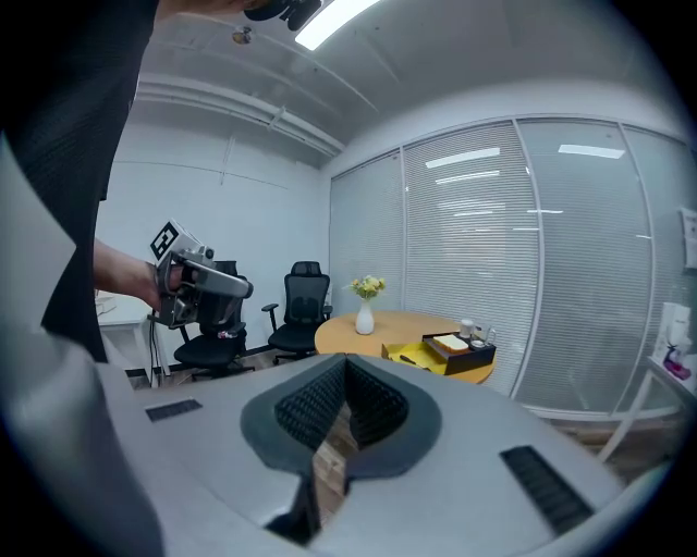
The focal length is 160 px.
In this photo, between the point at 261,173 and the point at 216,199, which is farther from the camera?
the point at 261,173

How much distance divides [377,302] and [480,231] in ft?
3.84

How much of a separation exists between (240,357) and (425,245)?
2311 millimetres

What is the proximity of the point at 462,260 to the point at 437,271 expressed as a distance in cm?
22.4

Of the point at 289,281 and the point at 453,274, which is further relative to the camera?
the point at 289,281

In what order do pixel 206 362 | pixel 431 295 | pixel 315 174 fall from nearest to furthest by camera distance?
pixel 206 362 → pixel 431 295 → pixel 315 174

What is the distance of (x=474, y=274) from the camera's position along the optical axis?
108.0cm

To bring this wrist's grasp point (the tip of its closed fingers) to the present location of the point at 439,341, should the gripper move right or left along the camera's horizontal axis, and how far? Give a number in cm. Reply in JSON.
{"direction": "right", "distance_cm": 38.1}

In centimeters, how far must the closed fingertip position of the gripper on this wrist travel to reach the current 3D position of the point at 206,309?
24.0

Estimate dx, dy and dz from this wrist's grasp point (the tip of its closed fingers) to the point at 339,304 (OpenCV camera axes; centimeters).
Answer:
(-13.4, 33.2, 202.9)

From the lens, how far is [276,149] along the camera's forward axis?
179.6 cm

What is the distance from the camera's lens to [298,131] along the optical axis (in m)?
1.59

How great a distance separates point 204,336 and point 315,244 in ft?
5.76

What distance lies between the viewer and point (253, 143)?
1566 mm

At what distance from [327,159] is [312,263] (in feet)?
5.67

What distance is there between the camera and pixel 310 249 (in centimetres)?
227.2

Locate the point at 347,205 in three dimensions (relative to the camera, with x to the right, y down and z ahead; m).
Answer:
(-0.026, -0.890, 1.997)

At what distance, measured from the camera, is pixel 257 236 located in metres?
1.76

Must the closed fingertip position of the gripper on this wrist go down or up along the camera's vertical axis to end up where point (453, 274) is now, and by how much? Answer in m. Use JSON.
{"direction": "up", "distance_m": 0.054}

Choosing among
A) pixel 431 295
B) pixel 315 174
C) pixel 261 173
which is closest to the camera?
pixel 431 295

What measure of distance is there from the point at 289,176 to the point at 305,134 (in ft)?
1.97

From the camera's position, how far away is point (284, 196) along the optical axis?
6.433ft

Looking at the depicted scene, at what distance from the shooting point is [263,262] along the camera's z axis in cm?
182.6

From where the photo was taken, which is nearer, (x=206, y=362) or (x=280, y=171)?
(x=206, y=362)

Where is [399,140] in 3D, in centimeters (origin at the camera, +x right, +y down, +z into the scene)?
(53.0, -144.8, 144.4)

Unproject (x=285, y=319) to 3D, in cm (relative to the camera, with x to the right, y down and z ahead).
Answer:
(-72.0, 50.0, 174.2)

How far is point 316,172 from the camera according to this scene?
2274 mm
